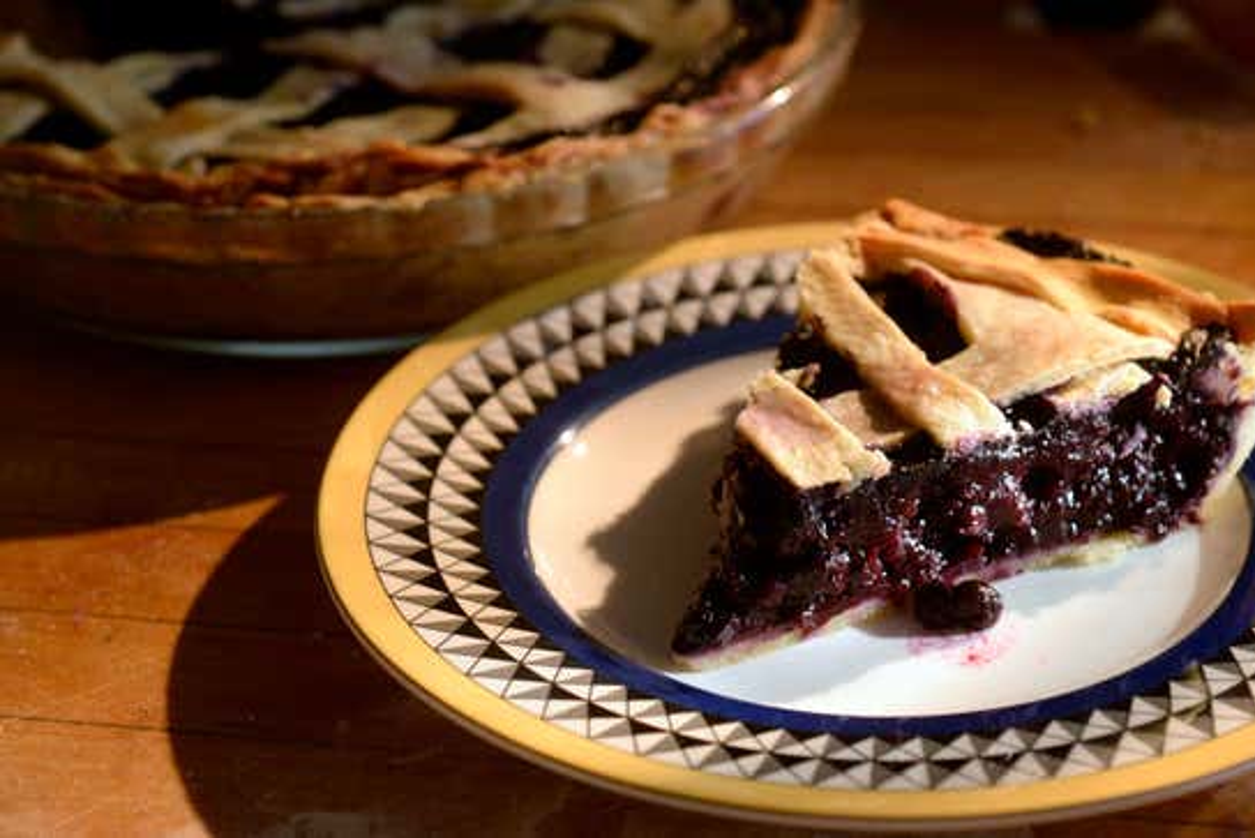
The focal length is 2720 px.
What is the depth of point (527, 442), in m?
0.52
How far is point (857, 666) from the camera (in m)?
0.47
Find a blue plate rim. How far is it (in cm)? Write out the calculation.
Location: (716, 705)
Opposite edges: (481, 511), (1249, 622)
Size in pixels = √((1249 − 481)² + (622 − 511)²) = 776 px
Real size ≈ 13.9 cm
Distance from the camera = focal length × real size / size in pixels = 2720 × 13.9 / 776 = 48.7 cm
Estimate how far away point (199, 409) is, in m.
0.56
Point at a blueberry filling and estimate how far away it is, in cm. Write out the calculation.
Location: (967, 509)
Opposite edges: (672, 642), (1249, 402)
Size in pixels = √((1249 − 672)² + (642 − 402)²) = 625 px
Real size ≈ 11.3 cm
Distance from the camera = focal length × real size / size in pixels = 2720 × 11.3 / 625 = 49.2 cm
